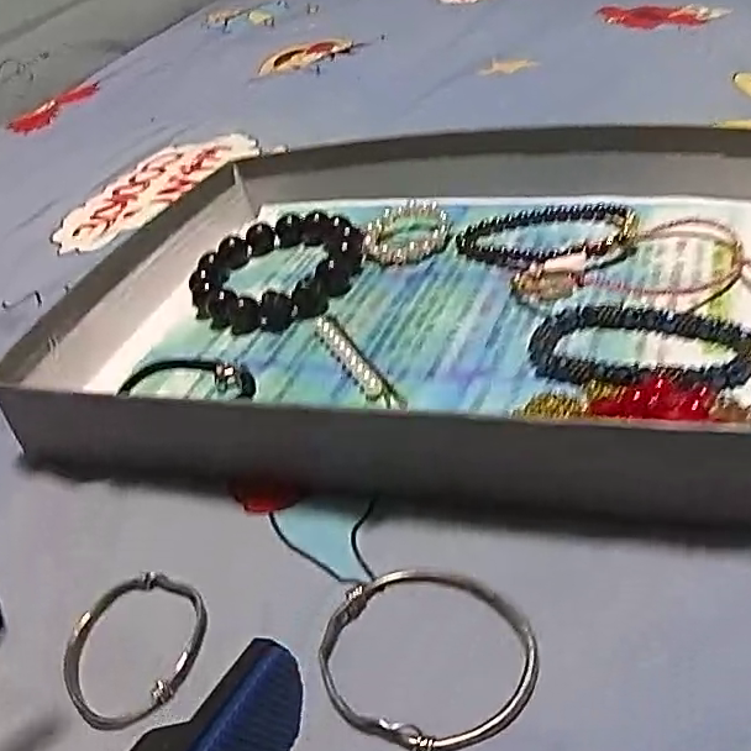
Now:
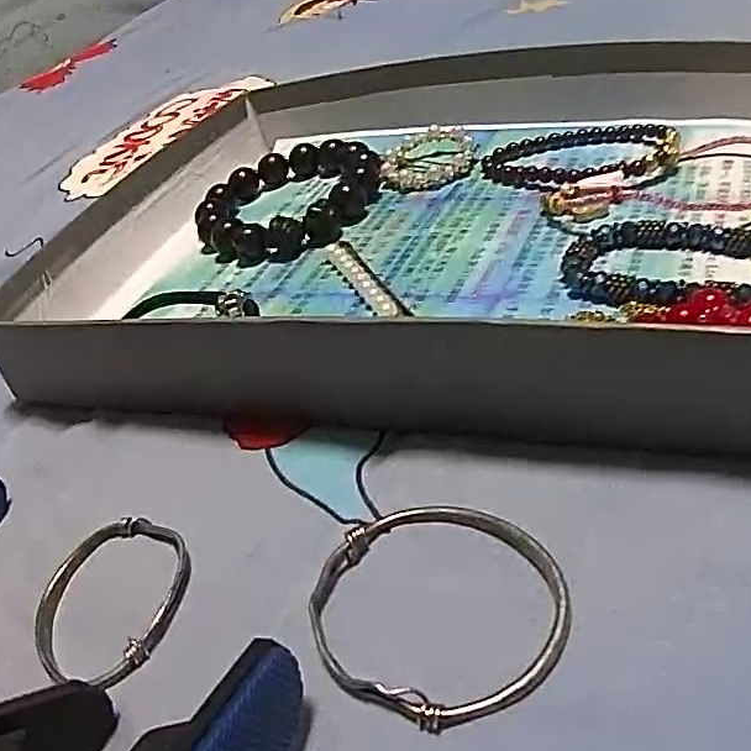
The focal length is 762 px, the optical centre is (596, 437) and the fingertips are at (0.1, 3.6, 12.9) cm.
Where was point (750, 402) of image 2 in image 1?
[692, 481]
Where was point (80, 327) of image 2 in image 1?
[93, 397]
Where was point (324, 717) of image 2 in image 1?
[331, 747]
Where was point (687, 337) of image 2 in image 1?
[635, 431]
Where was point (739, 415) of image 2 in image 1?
[681, 493]
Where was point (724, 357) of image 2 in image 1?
[668, 445]
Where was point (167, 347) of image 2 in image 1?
[175, 420]
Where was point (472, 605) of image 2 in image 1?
[457, 656]
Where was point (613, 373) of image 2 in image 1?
[573, 457]
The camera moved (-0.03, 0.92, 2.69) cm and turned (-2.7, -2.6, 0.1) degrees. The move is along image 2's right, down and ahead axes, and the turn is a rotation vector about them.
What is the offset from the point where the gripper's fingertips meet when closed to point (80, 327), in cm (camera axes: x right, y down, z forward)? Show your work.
Match in image 1: (93, 397)
Lens distortion: too large to triangulate
Depth ≈ 17.2 cm
Right of the camera ≈ -14.1 cm
Down from the camera ≈ -3.0 cm
From the fingertips = (right, down, depth) − fingertips = (-14.1, -3.0, 17.2) − (0.1, 3.6, 12.9) = (-14.2, -6.6, 4.3) cm
If I closed now, would that point be between the fingertips? no
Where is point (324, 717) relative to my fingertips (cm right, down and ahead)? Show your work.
Match in image 1: (331, 747)
Lens distortion: too large to triangulate
Depth ≈ 12.0 cm
Right of the camera ≈ -4.7 cm
Down from the camera ≈ 4.9 cm
From the fingertips = (right, down, depth) − fingertips = (-4.7, 4.9, 12.0) − (0.1, 3.6, 12.9) = (-4.8, 1.3, -0.9) cm
If I closed now, would that point be between the fingertips? maybe
